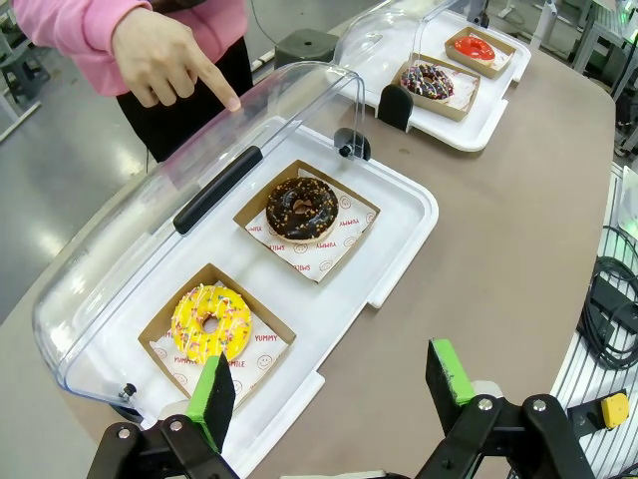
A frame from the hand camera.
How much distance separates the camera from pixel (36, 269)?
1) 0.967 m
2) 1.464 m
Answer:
2)
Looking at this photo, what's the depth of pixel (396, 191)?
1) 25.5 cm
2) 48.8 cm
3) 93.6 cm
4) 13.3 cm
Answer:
2)
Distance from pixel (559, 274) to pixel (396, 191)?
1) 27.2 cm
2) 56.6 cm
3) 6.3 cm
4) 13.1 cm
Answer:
1)
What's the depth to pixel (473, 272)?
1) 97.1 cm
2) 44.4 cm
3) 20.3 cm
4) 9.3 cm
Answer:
2)
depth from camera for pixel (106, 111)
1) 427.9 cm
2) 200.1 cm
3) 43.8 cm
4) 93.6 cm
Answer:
2)
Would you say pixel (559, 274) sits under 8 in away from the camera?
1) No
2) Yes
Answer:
1)
